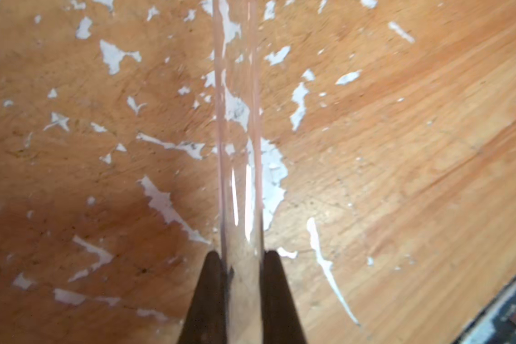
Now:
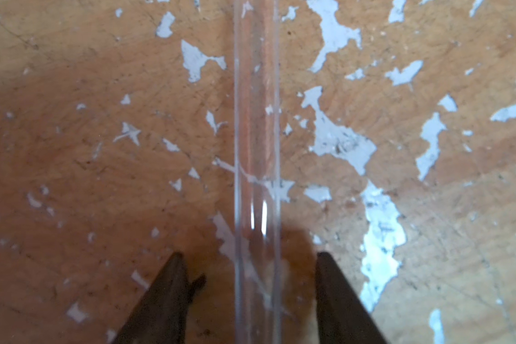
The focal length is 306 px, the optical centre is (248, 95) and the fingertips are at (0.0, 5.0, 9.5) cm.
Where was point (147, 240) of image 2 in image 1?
[84, 208]
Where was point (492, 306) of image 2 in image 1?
[345, 208]
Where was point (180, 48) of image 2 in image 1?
[99, 47]
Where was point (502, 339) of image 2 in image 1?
[353, 229]
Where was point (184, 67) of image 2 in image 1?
[104, 62]
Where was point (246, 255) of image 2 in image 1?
[169, 204]
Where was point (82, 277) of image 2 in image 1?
[24, 249]
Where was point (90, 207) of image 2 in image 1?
[27, 189]
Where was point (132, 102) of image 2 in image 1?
[59, 95]
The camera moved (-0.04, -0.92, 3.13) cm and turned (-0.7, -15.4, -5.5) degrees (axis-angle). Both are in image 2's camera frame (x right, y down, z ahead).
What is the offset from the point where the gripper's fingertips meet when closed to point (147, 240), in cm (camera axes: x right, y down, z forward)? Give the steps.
In image 1: (84, 208)
Lens distortion: small
With the camera's turn undone = (84, 208) rotated by (0.7, 15.4, 5.5) degrees = (170, 182)
Shift in y = 182 - 240 = -58 px
Pixels from centre = 182 - 95 = 87 px
Depth = (focal length × move down - pixels from centre × move ahead) / shift = (306 × (-0.92) - 87 × 3.13) / (-58) = (-281.52 - 272.31) / (-58) = -553.83 / (-58) = 9.5 cm
Right of the camera ≈ -3.2 cm
Down from the camera ≈ 4.3 cm
From the fingertips = (right, down, depth) - fingertips = (-3.2, 4.3, 9.5) - (0.0, 5.0, 9.5) = (-3.2, -0.7, 0.0) cm
Would the fingertips close on that exact spot? maybe
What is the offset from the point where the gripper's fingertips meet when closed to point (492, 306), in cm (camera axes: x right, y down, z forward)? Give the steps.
In image 1: (345, 208)
Lens distortion: small
With the camera's turn undone = (345, 208) rotated by (0.7, 15.4, 5.5) degrees = (432, 232)
Shift in y = 232 - 306 = -74 px
Pixels from centre = 232 - 95 = 137 px
Depth = (focal length × move down - pixels from centre × move ahead) / shift = (306 × (-0.92) - 137 × 3.13) / (-74) = (-281.52 - 428.81) / (-74) = -710.33 / (-74) = 9.6 cm
Right of the camera ≈ 7.7 cm
Down from the camera ≈ 6.2 cm
From the fingertips = (right, down, depth) - fingertips = (7.7, 6.2, 9.6) - (0.0, 5.0, 9.5) = (7.7, 1.2, 0.1) cm
Would the fingertips close on that exact spot? no
